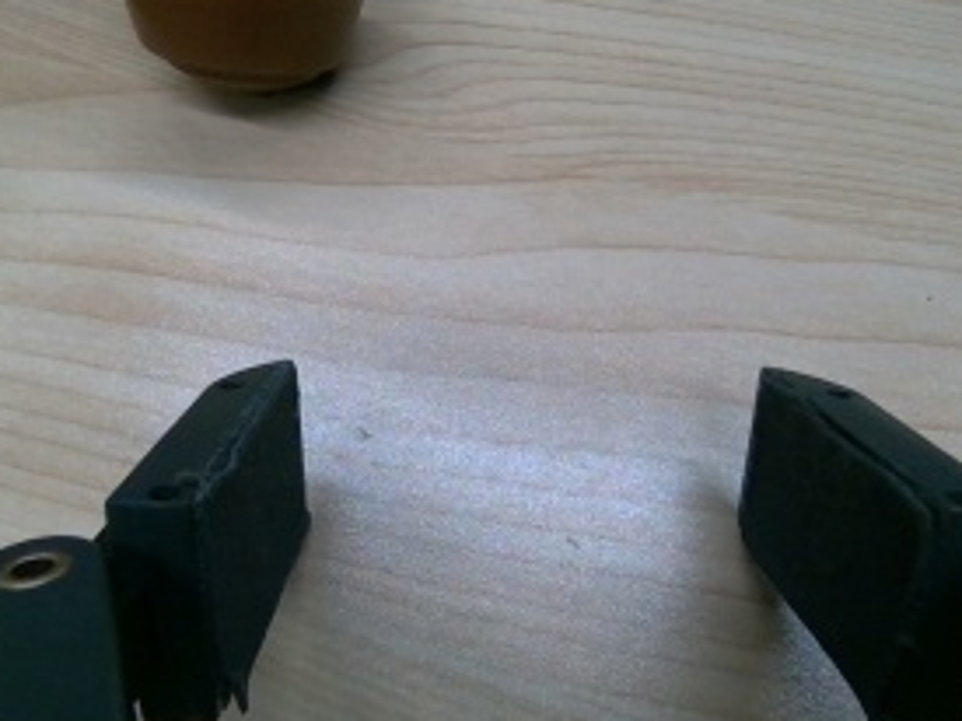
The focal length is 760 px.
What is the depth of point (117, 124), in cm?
14.3
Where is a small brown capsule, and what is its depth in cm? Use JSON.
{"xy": [250, 33], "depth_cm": 12.4}
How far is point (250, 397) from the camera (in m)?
0.078
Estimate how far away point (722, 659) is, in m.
0.097
